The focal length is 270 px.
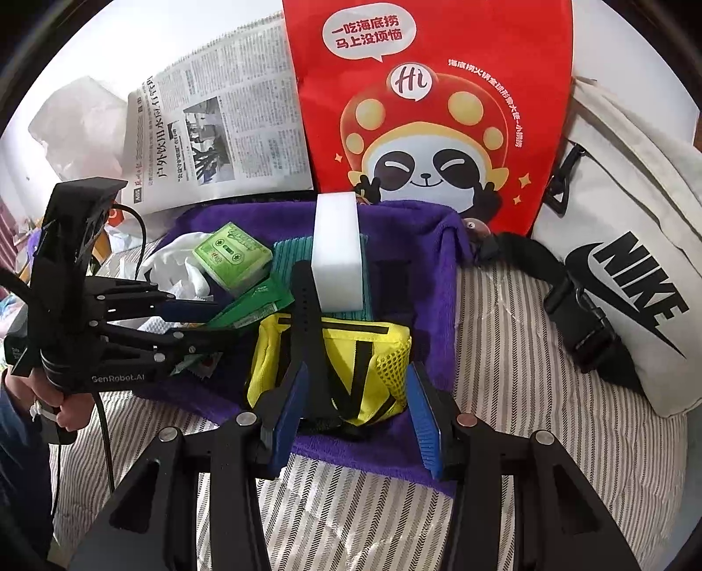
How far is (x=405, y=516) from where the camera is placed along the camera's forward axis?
0.409ft

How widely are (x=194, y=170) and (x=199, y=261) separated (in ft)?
0.445

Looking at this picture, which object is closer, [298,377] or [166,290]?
[298,377]

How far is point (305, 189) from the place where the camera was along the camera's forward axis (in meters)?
0.270

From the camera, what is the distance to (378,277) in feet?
0.766

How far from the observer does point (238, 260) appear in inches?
8.98

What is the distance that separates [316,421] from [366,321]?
82 mm

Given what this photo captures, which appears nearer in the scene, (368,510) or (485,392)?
(368,510)

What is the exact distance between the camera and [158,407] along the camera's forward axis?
18.0 cm

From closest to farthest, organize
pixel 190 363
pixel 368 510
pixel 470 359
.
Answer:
pixel 368 510 → pixel 190 363 → pixel 470 359

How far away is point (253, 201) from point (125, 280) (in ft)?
0.582

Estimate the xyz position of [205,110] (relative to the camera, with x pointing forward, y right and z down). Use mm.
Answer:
(209, -167, -207)

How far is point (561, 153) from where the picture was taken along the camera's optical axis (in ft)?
0.502

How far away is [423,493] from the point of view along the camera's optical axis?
0.133 m

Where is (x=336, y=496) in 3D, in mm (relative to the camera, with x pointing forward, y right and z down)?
(137, -13, 125)

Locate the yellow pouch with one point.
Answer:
(351, 356)

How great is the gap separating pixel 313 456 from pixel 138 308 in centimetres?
16.9

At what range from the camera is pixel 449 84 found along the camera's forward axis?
0.149 meters
